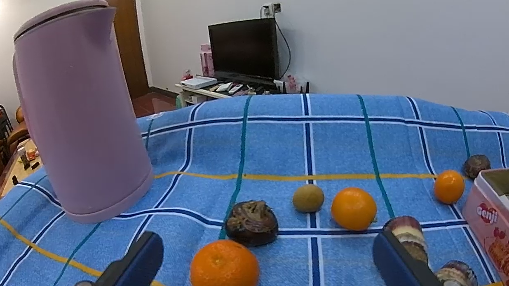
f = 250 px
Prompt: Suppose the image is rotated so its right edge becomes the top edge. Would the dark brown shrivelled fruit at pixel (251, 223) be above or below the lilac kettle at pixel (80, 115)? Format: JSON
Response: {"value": "above"}

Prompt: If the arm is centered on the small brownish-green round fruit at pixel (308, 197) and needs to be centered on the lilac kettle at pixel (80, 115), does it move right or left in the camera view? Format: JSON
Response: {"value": "left"}

